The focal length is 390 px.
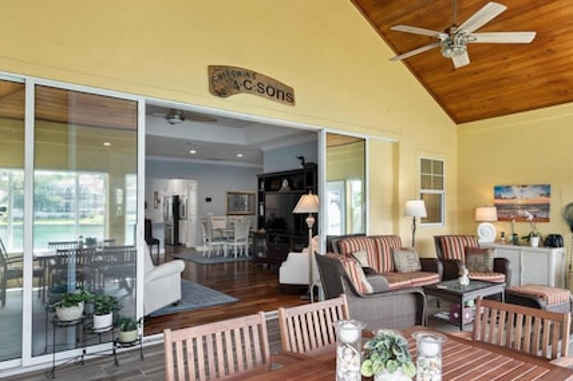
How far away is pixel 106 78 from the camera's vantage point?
396 cm

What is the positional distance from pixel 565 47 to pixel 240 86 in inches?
167

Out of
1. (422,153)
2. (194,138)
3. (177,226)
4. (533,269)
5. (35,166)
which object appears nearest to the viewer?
(35,166)

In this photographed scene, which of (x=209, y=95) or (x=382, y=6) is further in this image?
(x=382, y=6)

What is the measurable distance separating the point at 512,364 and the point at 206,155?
999 cm

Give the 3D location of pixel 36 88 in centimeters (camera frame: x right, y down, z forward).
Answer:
(-216, -89, 369)

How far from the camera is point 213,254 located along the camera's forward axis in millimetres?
10748

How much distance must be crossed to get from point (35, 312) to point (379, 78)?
5.33 meters

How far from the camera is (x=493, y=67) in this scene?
5.59 meters

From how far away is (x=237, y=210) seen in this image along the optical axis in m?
12.6

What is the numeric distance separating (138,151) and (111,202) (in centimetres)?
57

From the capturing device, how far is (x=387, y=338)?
1.40 m

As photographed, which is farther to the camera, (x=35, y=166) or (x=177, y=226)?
(x=177, y=226)

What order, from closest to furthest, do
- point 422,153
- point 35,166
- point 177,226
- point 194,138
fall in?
1. point 35,166
2. point 422,153
3. point 194,138
4. point 177,226

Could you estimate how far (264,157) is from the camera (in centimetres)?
970

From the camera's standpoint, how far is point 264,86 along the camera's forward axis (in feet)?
16.1

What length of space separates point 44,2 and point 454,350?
4233mm

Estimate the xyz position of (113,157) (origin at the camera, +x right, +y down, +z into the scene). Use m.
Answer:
(-1.68, -0.32, 4.04)

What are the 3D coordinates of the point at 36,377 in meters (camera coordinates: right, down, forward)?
(-2.01, 1.53, 3.36)

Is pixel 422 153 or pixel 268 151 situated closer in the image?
pixel 422 153

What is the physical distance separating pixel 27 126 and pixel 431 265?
4.95m

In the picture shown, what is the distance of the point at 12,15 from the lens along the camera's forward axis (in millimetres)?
3567

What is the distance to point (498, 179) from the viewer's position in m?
6.50
